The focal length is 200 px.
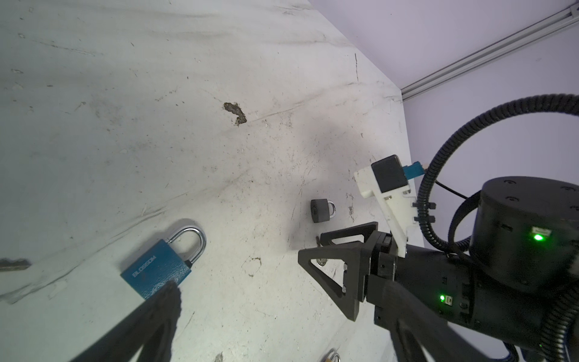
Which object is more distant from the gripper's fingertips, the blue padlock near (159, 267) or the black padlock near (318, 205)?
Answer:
black padlock
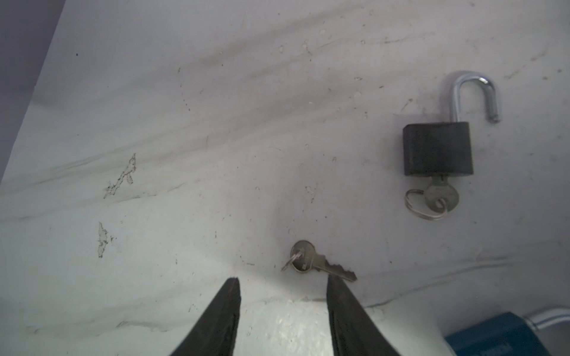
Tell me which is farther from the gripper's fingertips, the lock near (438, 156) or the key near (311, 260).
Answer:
lock
